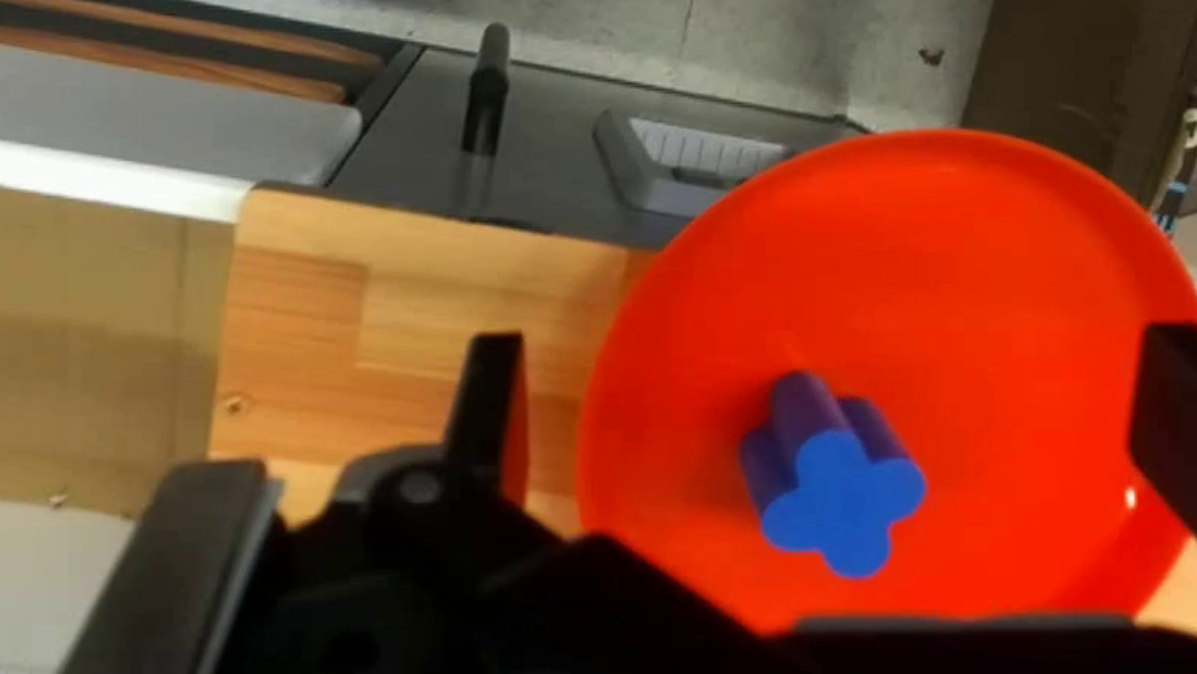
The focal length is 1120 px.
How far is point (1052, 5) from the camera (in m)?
0.765
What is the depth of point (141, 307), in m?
0.399
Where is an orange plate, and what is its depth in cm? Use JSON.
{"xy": [966, 278], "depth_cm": 32.1}
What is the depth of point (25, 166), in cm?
36.2
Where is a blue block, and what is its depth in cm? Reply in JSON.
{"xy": [842, 498], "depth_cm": 29.0}
